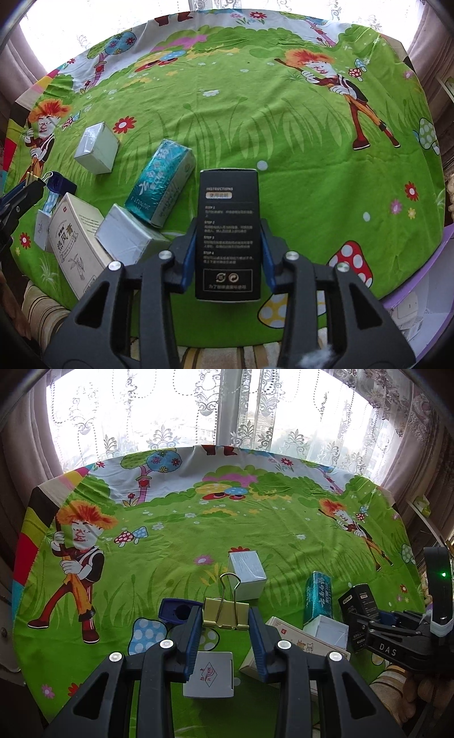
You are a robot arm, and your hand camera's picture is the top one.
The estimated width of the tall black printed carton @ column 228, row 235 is 3.7 cm.
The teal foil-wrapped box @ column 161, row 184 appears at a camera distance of 12.8 cm.
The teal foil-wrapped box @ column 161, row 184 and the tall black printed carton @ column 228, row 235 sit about 6.6 cm from each other.
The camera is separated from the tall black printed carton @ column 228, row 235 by 9.7 cm.
